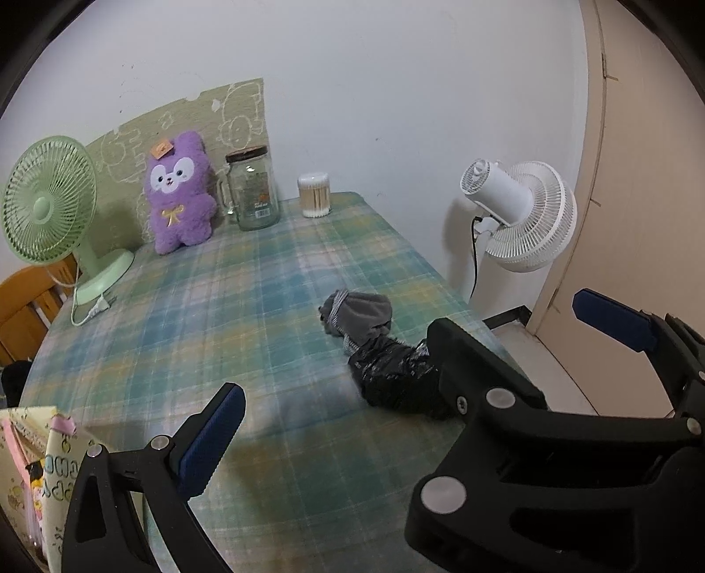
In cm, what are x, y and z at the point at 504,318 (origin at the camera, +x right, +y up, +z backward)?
(71.9, -4.7, -117.4)

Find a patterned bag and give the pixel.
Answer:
[35, 476]

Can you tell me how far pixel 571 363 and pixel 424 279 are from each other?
1.138 meters

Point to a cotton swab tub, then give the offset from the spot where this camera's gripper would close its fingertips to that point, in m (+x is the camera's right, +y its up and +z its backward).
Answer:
(315, 194), offset (-0.068, 0.231, -0.303)

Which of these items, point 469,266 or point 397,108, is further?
point 469,266

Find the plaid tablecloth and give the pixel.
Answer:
[220,308]

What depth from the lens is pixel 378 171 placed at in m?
0.557

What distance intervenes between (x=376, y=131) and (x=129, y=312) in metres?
0.571

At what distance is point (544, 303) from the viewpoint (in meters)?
1.038

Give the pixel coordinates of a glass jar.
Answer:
[254,189]

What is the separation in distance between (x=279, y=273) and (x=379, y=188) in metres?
0.374

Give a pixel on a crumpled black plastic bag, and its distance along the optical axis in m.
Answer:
[391, 381], 0.177 m

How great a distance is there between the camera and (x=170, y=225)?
1.233 ft

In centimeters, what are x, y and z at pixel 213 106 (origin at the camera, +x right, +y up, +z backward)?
(-26.9, 38.3, -35.5)

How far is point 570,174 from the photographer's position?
70.4 cm

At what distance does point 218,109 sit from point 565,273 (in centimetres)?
127.5

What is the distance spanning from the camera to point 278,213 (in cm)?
45.2

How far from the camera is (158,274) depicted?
1.176 ft

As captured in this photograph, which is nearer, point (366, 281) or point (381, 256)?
point (366, 281)

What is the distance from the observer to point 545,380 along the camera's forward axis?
959 millimetres

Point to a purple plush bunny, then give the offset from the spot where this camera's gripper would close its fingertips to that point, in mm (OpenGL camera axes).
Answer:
[180,194], offset (-300, 231, -233)

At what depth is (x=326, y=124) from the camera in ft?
1.491

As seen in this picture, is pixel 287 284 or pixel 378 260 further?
pixel 378 260
